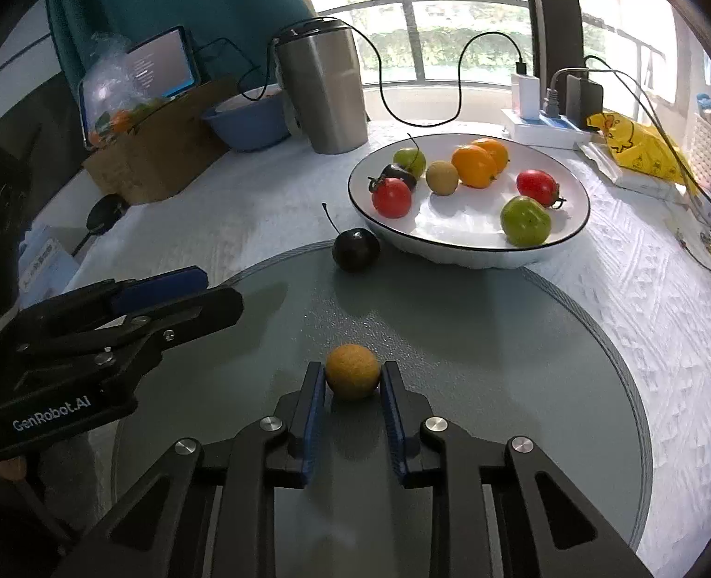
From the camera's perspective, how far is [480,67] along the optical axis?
50.69 inches

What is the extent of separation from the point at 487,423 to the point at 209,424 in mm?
138

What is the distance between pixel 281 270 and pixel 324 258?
0.032 meters

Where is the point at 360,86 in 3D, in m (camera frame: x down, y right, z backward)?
(-0.230, 0.006, -0.266)

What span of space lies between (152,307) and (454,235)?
171mm

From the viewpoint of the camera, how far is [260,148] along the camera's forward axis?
376mm

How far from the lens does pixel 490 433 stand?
0.101 m

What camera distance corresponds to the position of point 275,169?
1.036 ft

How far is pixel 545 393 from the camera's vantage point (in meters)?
0.104

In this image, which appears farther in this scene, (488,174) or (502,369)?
(488,174)

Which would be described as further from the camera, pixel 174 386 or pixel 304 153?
pixel 304 153

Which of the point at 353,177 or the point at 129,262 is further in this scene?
the point at 129,262

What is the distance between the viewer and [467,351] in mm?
129

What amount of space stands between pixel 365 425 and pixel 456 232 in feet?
0.421

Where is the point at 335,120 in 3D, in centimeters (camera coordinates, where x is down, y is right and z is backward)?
(-18.8, -2.1, -28.0)

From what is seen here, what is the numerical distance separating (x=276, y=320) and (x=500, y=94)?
72.92 inches

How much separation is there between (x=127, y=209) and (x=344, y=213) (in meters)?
0.449

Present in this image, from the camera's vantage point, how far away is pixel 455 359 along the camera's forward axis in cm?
12.8

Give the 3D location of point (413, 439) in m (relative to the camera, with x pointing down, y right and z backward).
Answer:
(0.042, 0.016, -0.071)

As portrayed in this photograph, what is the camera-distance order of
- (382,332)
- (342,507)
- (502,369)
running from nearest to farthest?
(342,507) < (502,369) < (382,332)

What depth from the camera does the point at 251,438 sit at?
0.069 metres

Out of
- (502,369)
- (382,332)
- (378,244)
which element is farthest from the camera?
(378,244)

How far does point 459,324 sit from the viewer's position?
0.457 ft
